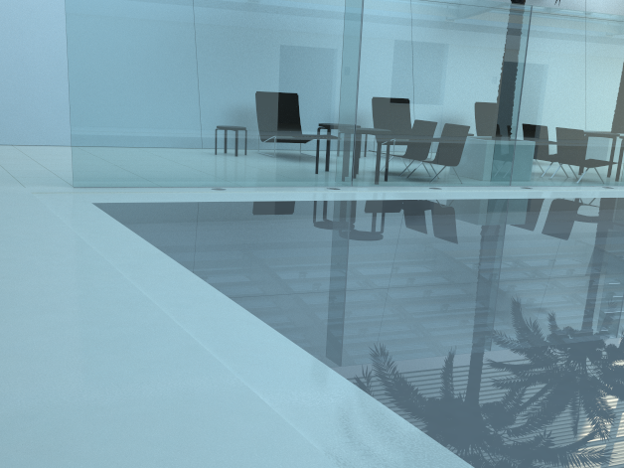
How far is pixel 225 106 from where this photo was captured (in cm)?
1184

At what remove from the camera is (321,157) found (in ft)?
41.2

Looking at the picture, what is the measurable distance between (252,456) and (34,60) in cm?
1474

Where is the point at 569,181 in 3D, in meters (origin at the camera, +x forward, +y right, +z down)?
(14.53, 4.24, -0.84)

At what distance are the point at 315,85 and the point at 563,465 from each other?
30.5ft

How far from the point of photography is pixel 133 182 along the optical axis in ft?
37.6

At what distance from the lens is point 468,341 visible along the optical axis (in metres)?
5.36

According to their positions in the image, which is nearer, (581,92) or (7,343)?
(7,343)

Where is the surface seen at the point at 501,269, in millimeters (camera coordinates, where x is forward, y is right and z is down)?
(7643, 1663, 317)

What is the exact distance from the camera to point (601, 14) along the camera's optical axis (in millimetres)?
14179

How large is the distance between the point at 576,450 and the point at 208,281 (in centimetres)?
356

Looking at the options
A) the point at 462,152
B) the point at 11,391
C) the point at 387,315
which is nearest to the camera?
the point at 11,391

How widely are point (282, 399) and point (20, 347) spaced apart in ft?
5.07

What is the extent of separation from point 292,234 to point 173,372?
4.55 meters

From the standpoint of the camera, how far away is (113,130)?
1127 centimetres

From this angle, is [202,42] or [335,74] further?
[335,74]

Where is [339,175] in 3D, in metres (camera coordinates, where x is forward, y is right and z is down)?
(12.71, 0.39, -0.81)

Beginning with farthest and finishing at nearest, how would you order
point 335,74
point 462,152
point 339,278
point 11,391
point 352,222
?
point 462,152 > point 335,74 > point 352,222 > point 339,278 > point 11,391

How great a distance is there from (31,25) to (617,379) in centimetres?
1452

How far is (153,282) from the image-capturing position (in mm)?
6417

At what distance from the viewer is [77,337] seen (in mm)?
4898

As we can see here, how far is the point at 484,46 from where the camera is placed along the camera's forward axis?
13.4m

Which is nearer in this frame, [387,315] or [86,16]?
[387,315]
